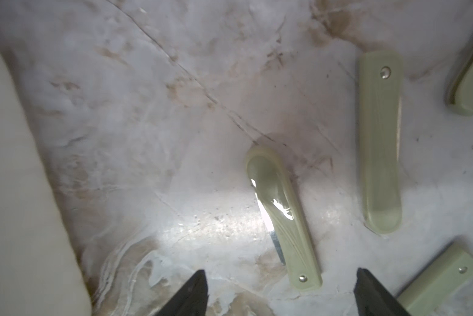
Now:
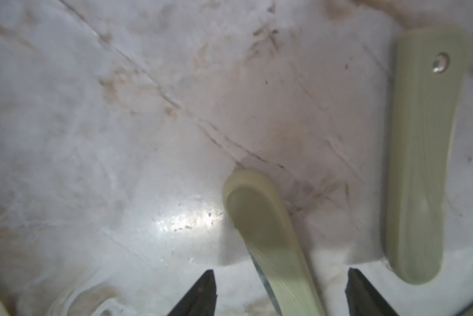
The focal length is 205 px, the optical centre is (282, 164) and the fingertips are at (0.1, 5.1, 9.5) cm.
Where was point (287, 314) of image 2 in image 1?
[289, 261]
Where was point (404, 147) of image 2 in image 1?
[367, 129]
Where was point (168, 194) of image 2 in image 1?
[204, 164]
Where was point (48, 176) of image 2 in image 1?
[122, 151]
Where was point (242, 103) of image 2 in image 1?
[258, 100]
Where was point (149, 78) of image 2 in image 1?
[199, 83]
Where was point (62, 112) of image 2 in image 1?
[139, 106]
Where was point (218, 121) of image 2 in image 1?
[242, 112]
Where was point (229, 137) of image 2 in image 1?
[249, 123]
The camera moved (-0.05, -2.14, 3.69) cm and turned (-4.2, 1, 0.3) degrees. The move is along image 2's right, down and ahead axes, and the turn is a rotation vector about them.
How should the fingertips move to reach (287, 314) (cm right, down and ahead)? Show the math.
In image 1: (289, 261)
Lens distortion: small
With the camera's turn undone = (289, 261) rotated by (4.2, -1, -0.3) degrees = (286, 243)
Disparity in y = 243 - 314 = -71 px
Pixels from centre = 243 - 164 = 79 px
Depth = (focal length · move down - pixels from centre · move ahead) / disparity = (205 · (-2.14) - 79 · 3.69) / (-71) = (-438.7 - 291.51) / (-71) = -730.21 / (-71) = 10.3 cm
Right of the camera ≈ 0.2 cm
Down from the camera ≈ 7.1 cm
Offset = (right, down, depth) - fingertips = (0.2, 7.1, 10.3) - (0.1, 5.1, 9.5) = (0.1, 2.0, 0.8) cm
Would the fingertips close on that exact spot? no
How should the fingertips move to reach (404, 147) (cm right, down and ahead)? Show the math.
In image 1: (367, 129)
Lens distortion: small
With the camera's turn undone = (367, 129) rotated by (4.2, -1, -0.3) degrees = (364, 113)
Disparity in x = 364 - 404 = -40 px
Pixels from centre = 364 - 282 = 82 px
Depth = (focal length · move right - pixels from centre · move ahead) / disparity = (205 · (-0.05) - 82 · 3.69) / (-40) = (-10.25 - 302.58) / (-40) = -312.83 / (-40) = 7.8 cm
Right of the camera = (x - centre x) · depth / focal length = (404 - 282) · 7.8 / 205 = 4.6 cm
Down from the camera = (y - centre y) · depth / focal length = (147 - 164) · 7.8 / 205 = -0.6 cm
Offset = (right, down, depth) - fingertips = (4.6, -0.6, 7.8) - (0.1, 5.1, 9.5) = (4.5, -5.7, -1.7) cm
Would the fingertips close on that exact spot? no
